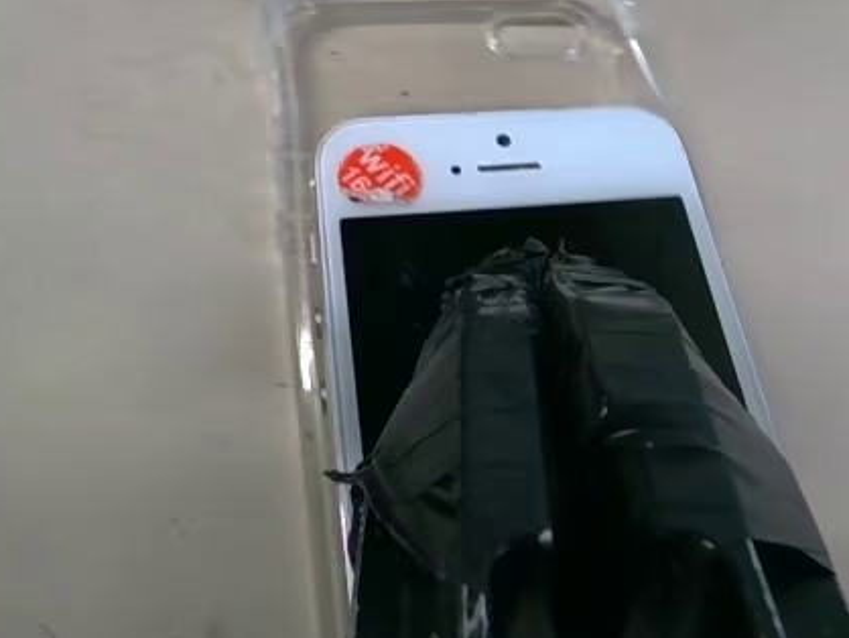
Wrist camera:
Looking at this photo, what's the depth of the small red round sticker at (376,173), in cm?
11.4
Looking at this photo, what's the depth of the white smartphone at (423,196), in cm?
11.4
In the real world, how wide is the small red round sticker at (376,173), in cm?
1.2
